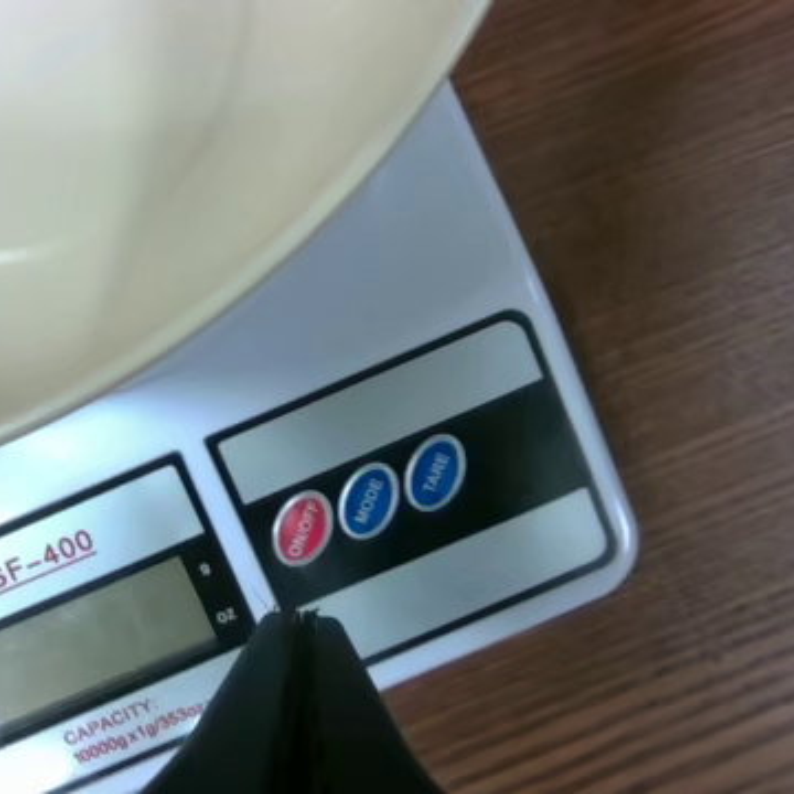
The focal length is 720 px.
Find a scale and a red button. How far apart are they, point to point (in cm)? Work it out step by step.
Scale: at (486, 245), depth ~ 14.1 cm
Red button: at (303, 530), depth ~ 14.2 cm
Difference in the image plane ~ 6.7 cm
Depth difference = 14.2 - 14.1 = 0.1 cm
Distance = sqrt(difference in the image plane**2 + depth difference**2) = sqrt(6.7**2 + 0.1**2) = 6.7 cm
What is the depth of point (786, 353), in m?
0.160
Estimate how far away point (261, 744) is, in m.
0.062
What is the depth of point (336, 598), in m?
0.144
